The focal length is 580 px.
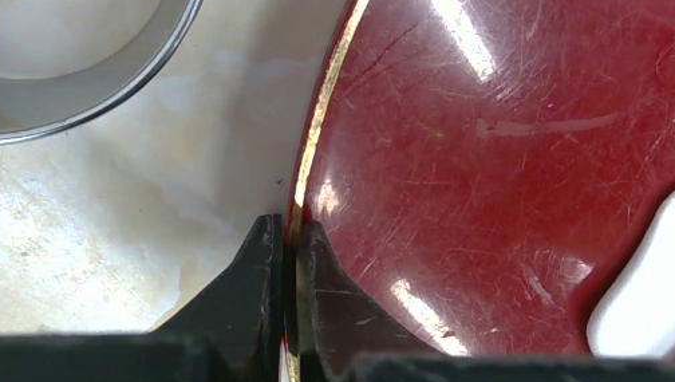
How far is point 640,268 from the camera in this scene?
0.194 meters

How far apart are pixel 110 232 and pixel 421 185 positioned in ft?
0.264

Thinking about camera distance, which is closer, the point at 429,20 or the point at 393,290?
the point at 429,20

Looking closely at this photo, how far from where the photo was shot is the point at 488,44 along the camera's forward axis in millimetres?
146

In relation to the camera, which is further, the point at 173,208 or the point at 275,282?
the point at 173,208

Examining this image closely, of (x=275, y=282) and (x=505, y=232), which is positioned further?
(x=505, y=232)

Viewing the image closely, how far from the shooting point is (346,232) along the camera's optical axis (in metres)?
0.153

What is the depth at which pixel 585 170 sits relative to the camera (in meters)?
0.173

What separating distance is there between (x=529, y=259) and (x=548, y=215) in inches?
0.58

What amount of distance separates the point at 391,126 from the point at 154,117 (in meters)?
0.058

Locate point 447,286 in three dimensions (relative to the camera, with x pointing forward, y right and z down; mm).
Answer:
(174, 32, 28)

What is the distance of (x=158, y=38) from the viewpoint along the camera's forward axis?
0.117 m

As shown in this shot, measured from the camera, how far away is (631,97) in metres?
0.168

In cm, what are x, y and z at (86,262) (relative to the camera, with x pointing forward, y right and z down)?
(13.9, -6.2, 1.7)

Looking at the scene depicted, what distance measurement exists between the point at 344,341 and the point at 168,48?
2.88 inches

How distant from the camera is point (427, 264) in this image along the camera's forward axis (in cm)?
16.8

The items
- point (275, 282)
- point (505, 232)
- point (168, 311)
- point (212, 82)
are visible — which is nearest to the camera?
point (275, 282)

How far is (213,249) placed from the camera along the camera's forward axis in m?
0.149

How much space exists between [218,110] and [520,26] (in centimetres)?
7.8

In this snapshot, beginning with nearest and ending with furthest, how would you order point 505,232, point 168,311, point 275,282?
point 275,282, point 168,311, point 505,232

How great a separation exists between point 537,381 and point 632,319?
19.2cm

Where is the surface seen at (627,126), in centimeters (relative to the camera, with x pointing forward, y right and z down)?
(17.2, 8.3, -1.9)

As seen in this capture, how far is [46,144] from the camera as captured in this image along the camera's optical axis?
0.124 metres
